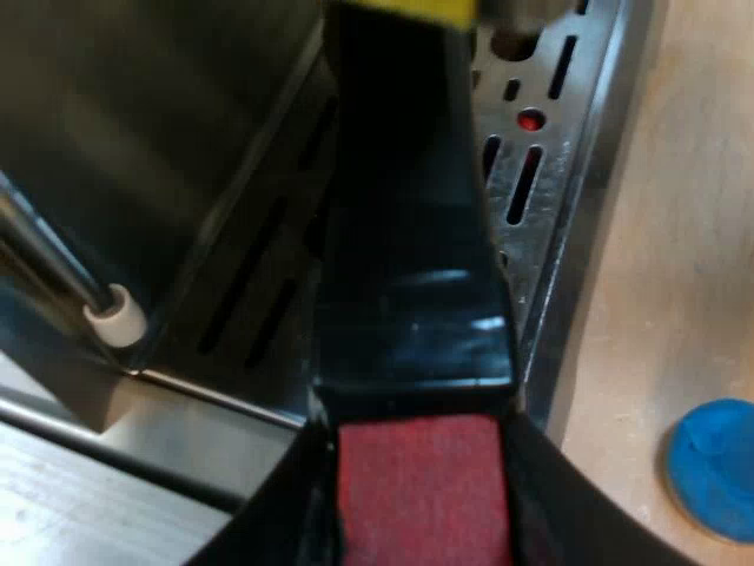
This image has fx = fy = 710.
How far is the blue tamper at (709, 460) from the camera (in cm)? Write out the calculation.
Real span ~ 4.3 cm
Opposite edges: (709, 402), (709, 528)
Span in pixels = 528 - 402 = 126 px
Distance from the camera = focal length * real span / span in pixels = 710 * 4.3 / 126 = 24.2 cm
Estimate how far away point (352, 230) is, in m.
0.101
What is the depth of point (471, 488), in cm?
8.6
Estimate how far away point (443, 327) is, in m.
0.091
